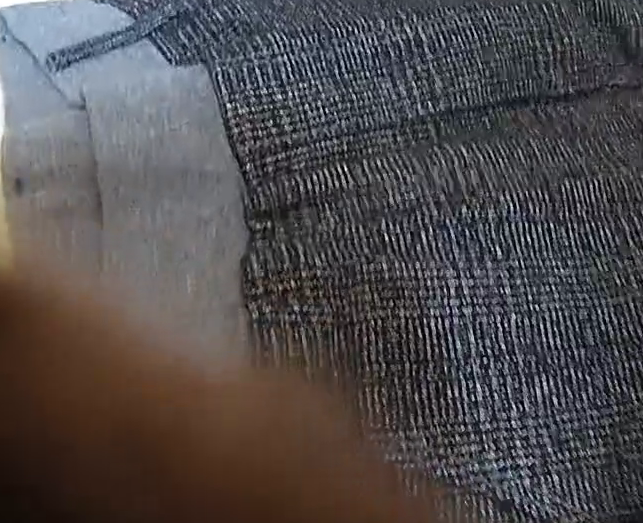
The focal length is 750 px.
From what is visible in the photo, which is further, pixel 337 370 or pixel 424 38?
pixel 424 38

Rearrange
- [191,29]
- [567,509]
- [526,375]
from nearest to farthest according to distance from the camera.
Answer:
[567,509], [526,375], [191,29]

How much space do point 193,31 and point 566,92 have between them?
5.60 inches

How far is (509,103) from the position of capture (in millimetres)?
264

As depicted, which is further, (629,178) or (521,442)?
(629,178)

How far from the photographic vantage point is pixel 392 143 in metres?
0.241

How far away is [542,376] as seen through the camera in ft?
0.613

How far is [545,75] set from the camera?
274 millimetres

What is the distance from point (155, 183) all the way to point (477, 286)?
3.89 inches

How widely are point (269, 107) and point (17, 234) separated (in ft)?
0.301

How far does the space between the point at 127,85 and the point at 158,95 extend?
0.047 ft

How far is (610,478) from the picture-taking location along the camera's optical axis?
6.64 inches

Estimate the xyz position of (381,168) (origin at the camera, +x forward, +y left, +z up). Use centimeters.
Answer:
(23.3, -1.9, 2.9)

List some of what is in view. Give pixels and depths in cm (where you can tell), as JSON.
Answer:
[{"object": "blurred brown strap", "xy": [5, 463]}, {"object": "lighter grey waistband", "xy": [127, 162], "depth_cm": 22.6}]

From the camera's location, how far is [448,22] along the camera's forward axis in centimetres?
28.0

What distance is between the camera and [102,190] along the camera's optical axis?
0.219m

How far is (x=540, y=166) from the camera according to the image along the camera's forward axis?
240 millimetres

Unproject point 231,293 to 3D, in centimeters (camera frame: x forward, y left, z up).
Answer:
(19.8, 2.4, -0.8)
